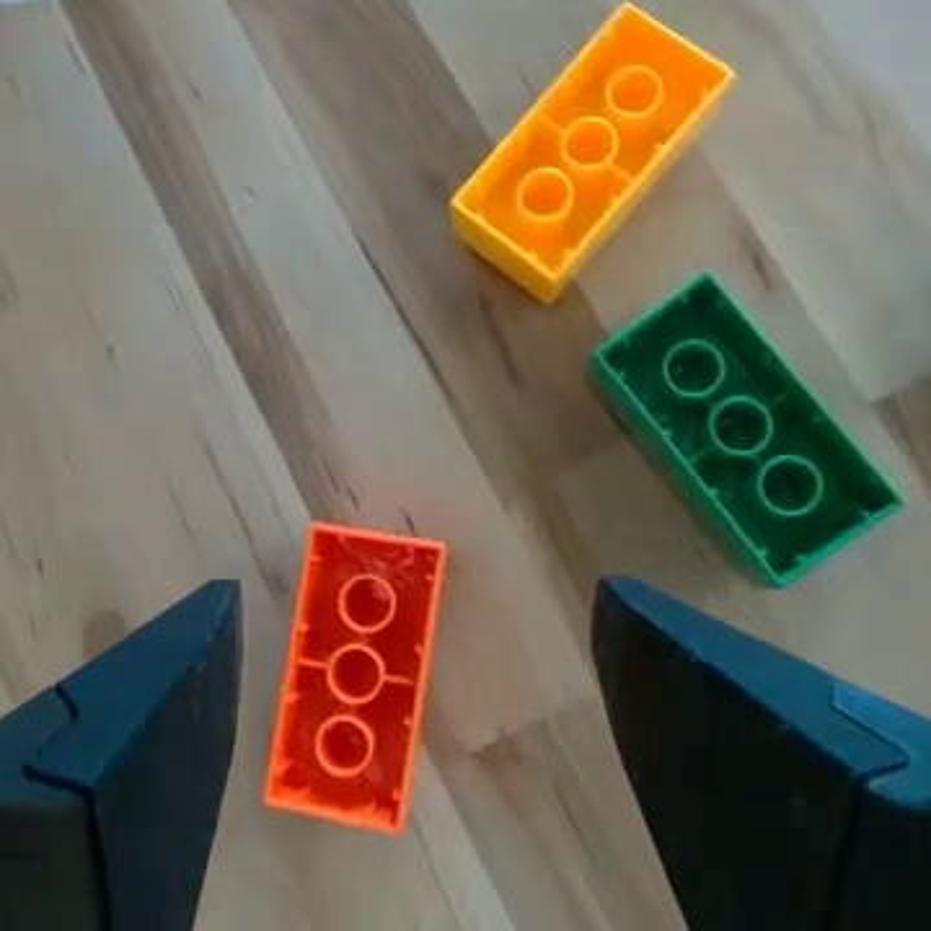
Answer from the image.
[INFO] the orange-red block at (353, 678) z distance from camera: 19.3cm
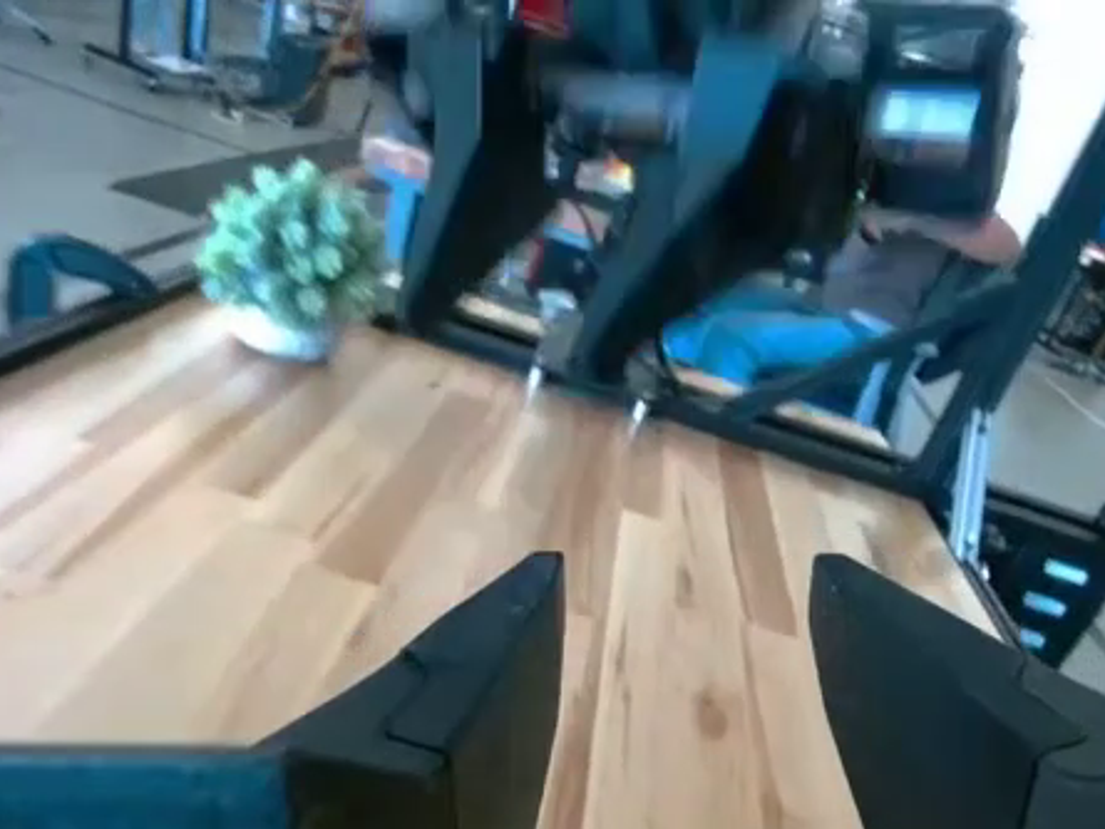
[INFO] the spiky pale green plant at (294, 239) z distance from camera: 59.0cm
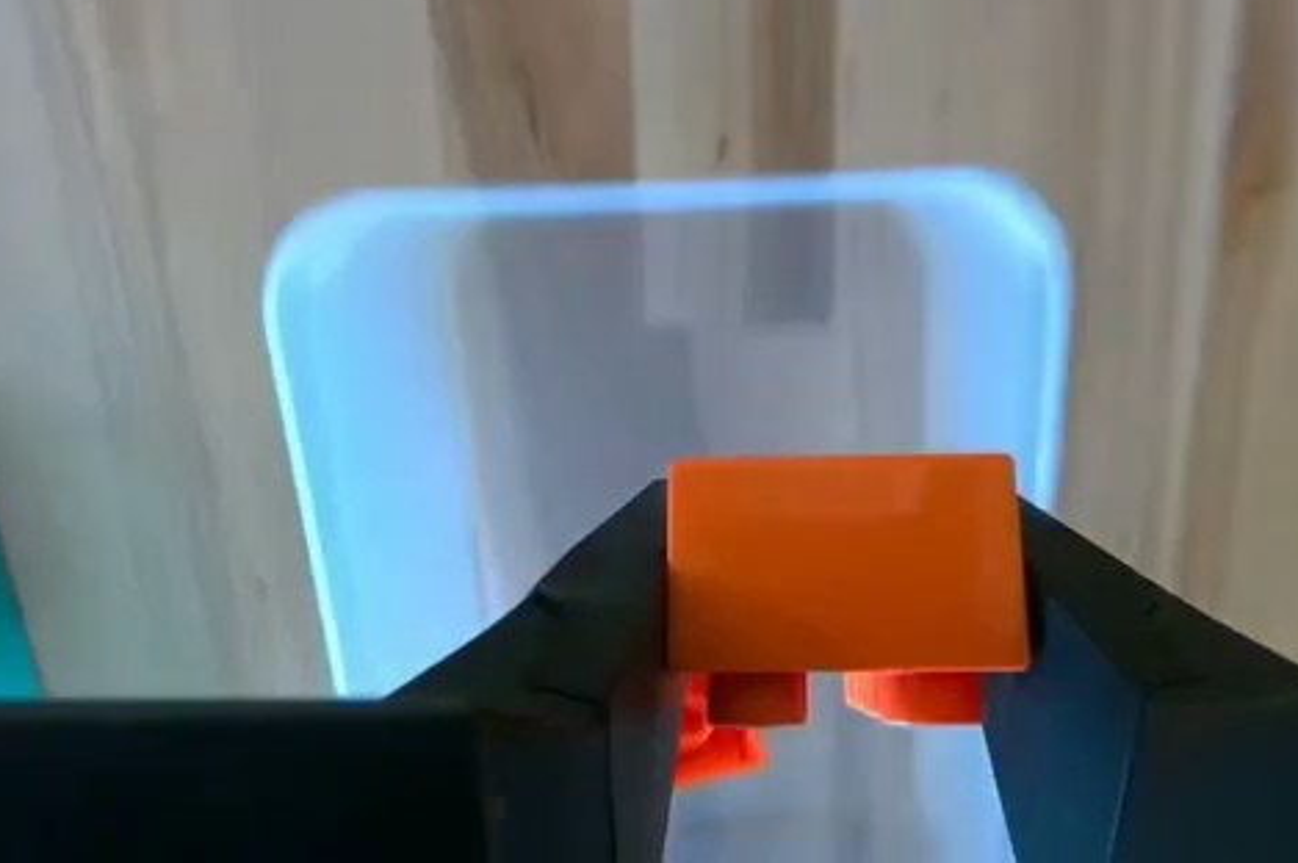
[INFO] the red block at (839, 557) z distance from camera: 8.0cm
